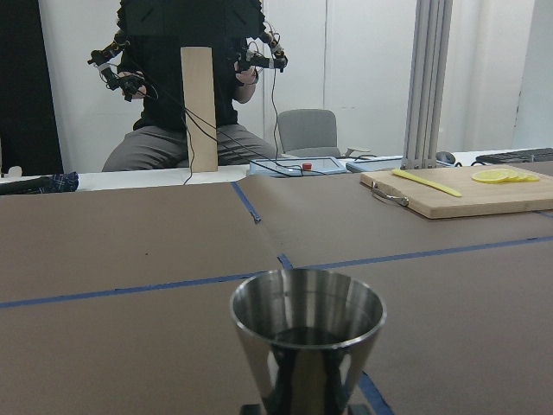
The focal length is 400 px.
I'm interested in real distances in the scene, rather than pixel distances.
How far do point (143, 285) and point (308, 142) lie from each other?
229.5 centimetres

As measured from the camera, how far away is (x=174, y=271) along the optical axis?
0.412m

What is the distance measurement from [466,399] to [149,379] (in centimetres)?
19.8

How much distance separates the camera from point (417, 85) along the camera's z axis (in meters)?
0.783

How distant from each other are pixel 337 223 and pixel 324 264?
0.433 ft

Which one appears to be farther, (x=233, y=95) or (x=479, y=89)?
(x=479, y=89)

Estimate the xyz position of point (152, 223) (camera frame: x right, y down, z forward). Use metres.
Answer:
(-0.172, 0.019, 0.554)

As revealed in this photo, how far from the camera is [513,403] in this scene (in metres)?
0.238

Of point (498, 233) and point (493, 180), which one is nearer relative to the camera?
point (498, 233)

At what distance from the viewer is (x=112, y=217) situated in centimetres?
58.0

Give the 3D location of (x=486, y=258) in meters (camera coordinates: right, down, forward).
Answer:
(0.227, 0.052, 0.436)

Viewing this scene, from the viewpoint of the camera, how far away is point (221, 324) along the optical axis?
320mm

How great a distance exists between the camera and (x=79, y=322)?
32.3 centimetres

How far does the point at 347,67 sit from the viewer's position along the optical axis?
2.729m

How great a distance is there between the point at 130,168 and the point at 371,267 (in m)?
1.210

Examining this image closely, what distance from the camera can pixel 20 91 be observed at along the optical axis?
2134mm

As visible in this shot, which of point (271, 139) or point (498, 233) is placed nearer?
point (498, 233)

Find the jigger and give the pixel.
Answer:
(307, 342)
